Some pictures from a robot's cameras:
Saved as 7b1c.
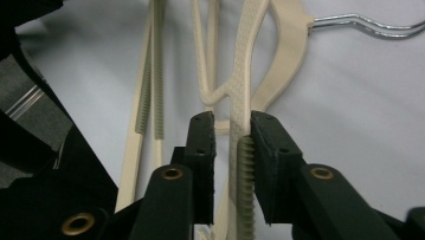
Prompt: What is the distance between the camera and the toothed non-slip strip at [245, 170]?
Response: ~0.092 meters

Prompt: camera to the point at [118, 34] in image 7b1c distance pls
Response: ~0.239 meters

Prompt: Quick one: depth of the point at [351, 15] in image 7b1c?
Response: ~0.179 meters

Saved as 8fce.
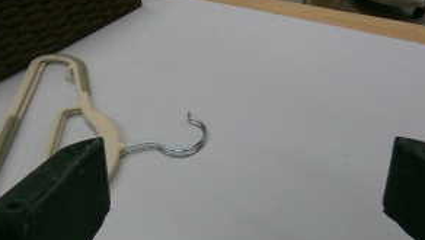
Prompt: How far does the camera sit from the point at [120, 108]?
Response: ~0.351 meters

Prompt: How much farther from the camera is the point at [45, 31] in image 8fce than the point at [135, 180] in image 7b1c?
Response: 0.263 meters

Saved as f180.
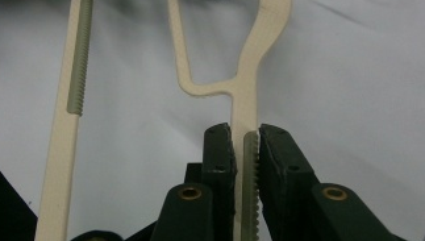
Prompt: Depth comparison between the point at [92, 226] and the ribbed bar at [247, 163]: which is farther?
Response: the point at [92, 226]

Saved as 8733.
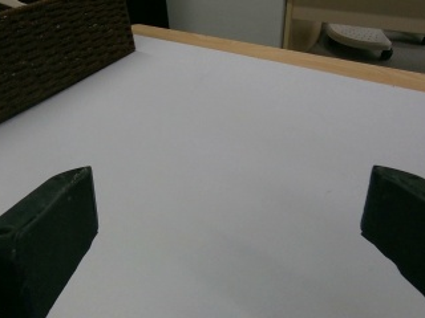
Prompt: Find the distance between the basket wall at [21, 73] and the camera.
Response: ~0.386 meters

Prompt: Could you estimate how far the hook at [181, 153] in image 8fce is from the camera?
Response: ~0.289 meters

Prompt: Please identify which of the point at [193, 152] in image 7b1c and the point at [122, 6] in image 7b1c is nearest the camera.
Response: the point at [193, 152] in image 7b1c

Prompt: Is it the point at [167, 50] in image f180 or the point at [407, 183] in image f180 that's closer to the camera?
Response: the point at [407, 183] in image f180

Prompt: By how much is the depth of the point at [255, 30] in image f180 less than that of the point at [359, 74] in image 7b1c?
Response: 0.043 meters

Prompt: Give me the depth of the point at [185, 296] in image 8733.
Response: ~0.208 meters

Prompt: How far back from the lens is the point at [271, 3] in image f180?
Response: ~0.126 meters

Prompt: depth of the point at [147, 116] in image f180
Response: ~0.167 meters

